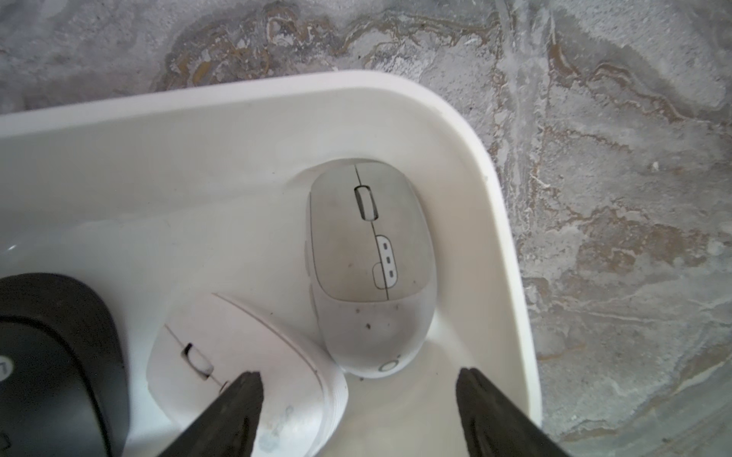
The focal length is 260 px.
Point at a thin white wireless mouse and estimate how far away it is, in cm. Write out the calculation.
Pixel: (217, 340)
Endpoints: (153, 346), (342, 413)
Apparent span = sqrt((342 - 153)^2 + (413 - 346)^2) = 201 px
Real span: about 9.7 cm
Depth = focal length * real span / apparent span = 260 * 9.7 / 201 = 12.5 cm
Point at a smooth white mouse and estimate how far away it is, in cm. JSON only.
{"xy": [370, 253], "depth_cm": 11.4}
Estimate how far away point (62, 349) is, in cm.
10.3
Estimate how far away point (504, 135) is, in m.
0.17
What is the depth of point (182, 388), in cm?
11.4
